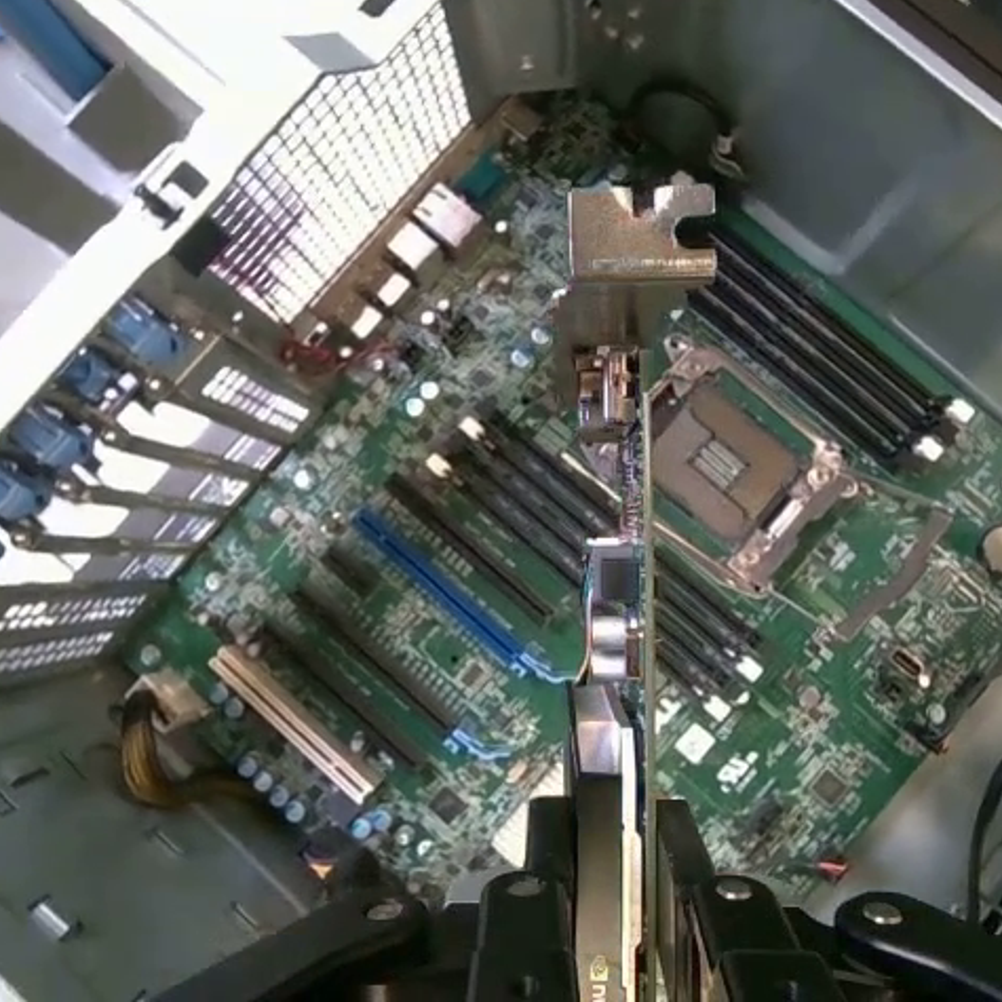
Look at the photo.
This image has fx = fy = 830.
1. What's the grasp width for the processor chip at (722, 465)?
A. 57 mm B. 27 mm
A
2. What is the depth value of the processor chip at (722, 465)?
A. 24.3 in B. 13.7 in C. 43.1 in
B
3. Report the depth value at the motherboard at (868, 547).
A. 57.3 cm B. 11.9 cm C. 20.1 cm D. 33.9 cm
D
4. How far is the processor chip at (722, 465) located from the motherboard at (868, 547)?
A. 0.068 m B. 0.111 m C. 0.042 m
A
